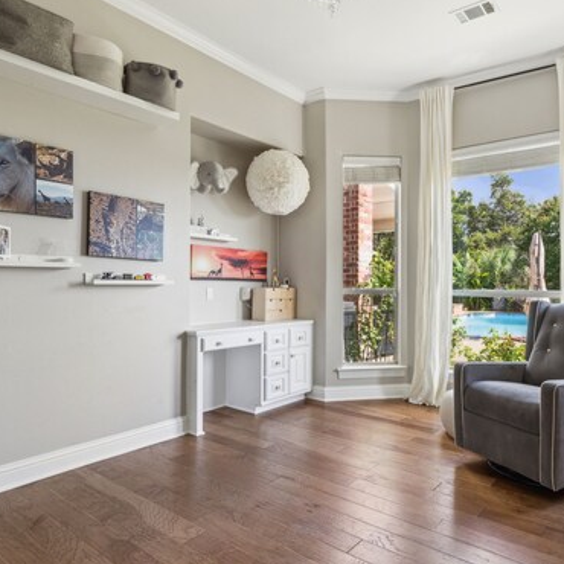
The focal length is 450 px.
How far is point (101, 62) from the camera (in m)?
2.631
